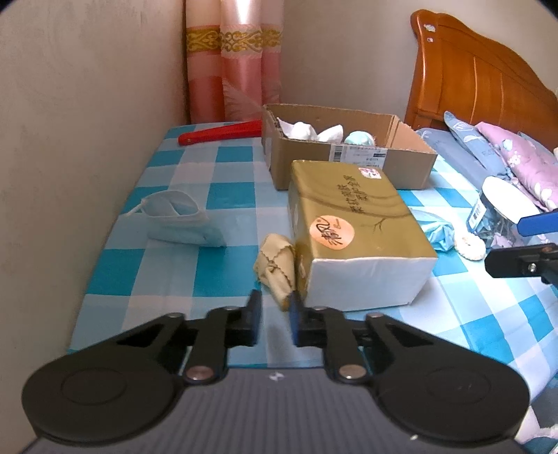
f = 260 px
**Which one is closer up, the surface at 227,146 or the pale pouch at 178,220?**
The pale pouch at 178,220

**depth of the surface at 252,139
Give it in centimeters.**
Approx. 41.8 cm

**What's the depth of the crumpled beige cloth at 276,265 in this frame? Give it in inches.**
Approx. 7.0 in

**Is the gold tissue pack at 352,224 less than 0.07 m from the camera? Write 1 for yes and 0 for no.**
0

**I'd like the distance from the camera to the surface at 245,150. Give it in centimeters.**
Approx. 38.7 cm

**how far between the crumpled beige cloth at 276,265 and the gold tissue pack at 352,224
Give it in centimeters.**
Approx. 6.0 cm

